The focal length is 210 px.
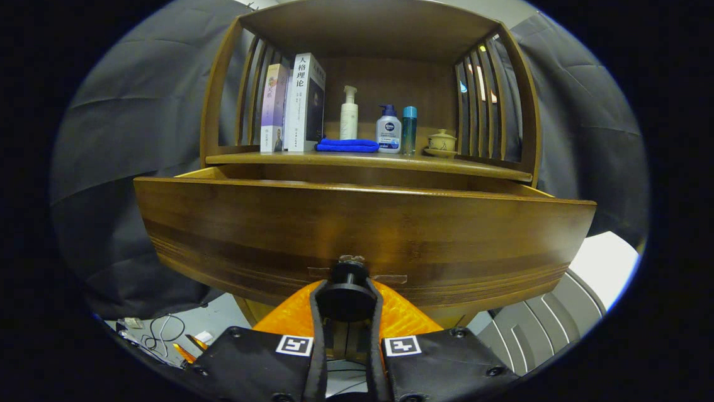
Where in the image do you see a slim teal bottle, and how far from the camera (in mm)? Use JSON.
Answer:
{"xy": [408, 130], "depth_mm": 464}

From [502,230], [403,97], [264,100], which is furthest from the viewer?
[403,97]

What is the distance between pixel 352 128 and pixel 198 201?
15.66 inches

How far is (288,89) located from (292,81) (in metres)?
0.036

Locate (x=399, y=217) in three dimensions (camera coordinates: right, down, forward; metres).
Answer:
(0.029, 0.013, 0.136)

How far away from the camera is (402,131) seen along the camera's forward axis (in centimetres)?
47.8

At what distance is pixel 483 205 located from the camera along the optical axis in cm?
12.9

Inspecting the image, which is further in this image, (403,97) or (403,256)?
(403,97)

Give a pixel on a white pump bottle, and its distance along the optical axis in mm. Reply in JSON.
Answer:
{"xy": [350, 116], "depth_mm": 451}

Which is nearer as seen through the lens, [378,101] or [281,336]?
[281,336]

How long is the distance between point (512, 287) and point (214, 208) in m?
0.307

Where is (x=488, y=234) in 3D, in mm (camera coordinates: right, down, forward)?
(104, 30, 137)

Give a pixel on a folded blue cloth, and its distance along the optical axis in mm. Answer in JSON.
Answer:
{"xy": [347, 145], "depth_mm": 416}

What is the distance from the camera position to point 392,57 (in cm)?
47.4

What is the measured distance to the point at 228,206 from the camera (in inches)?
5.54

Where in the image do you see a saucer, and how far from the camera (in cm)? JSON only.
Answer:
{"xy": [441, 152], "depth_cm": 46.8}

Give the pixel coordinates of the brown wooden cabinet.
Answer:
(371, 28)

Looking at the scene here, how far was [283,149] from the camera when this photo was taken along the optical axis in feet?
1.374

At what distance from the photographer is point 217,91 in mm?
238

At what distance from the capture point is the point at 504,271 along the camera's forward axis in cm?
15.0

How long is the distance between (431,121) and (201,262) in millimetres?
639

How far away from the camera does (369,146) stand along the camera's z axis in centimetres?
42.2

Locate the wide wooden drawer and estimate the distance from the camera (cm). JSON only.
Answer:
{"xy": [245, 224], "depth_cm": 14.5}
